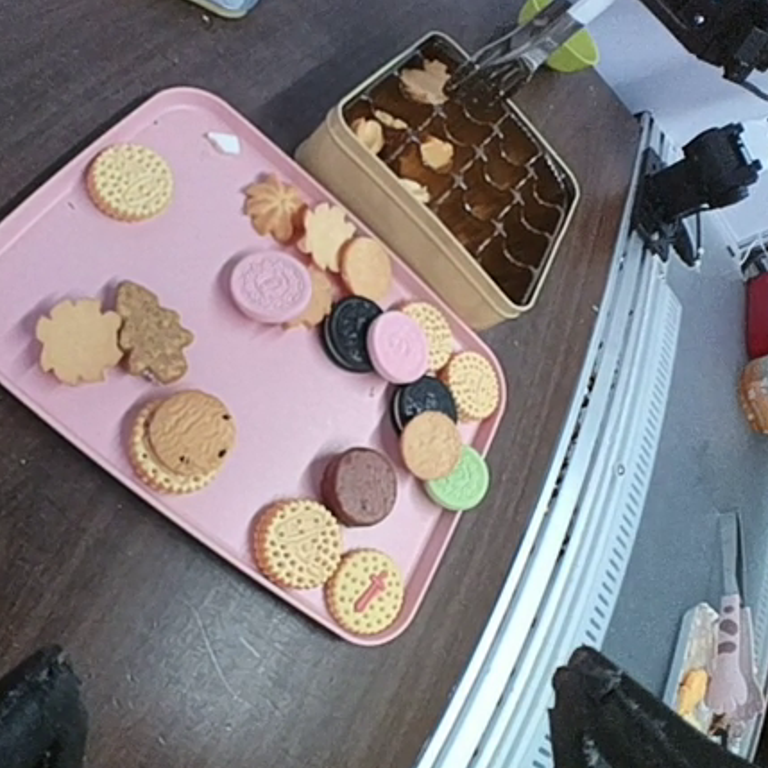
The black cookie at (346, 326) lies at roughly 35.3 cm from the camera.
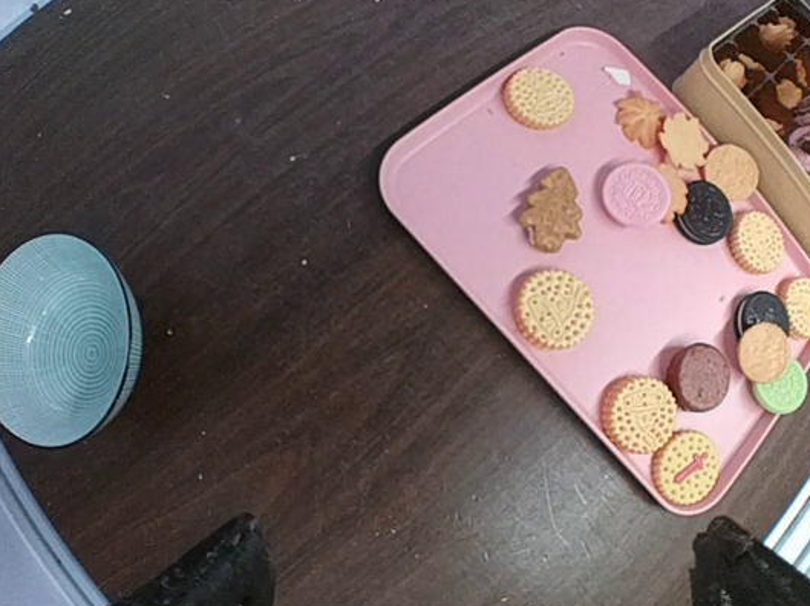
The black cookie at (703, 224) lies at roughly 33.1 cm from the camera.
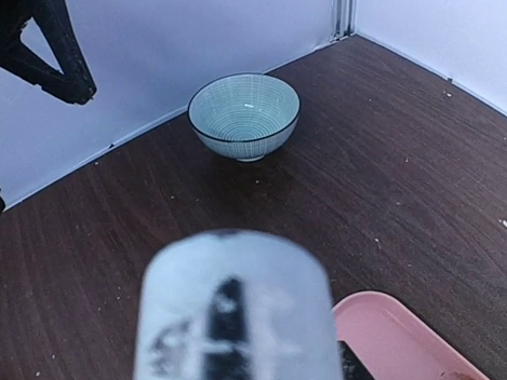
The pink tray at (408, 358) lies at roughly 23.1 cm from the camera.
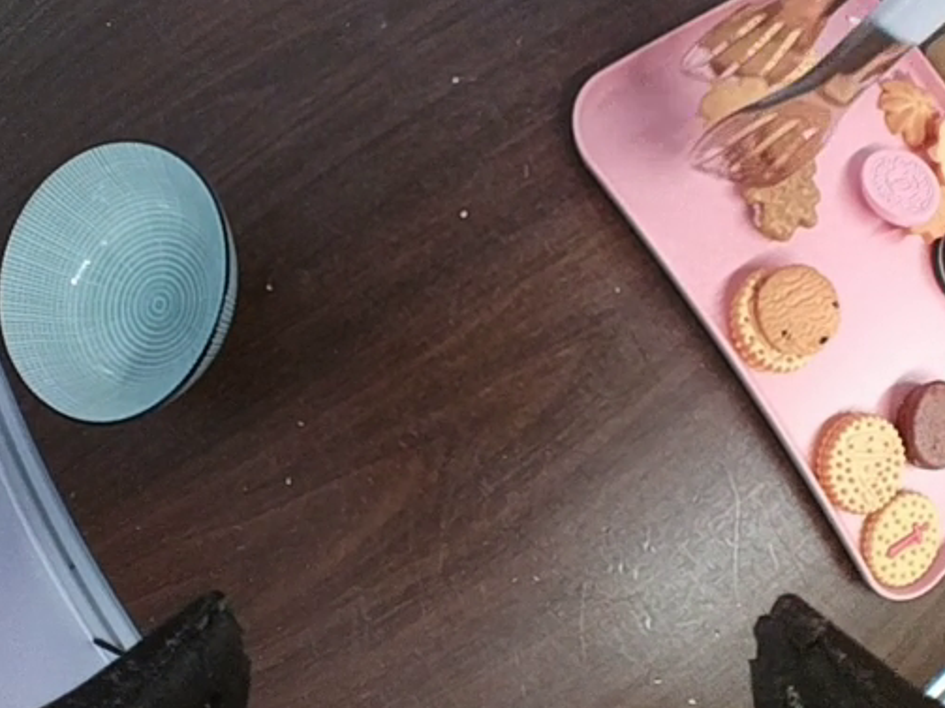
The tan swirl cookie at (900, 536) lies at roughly 25.5 cm from the camera.
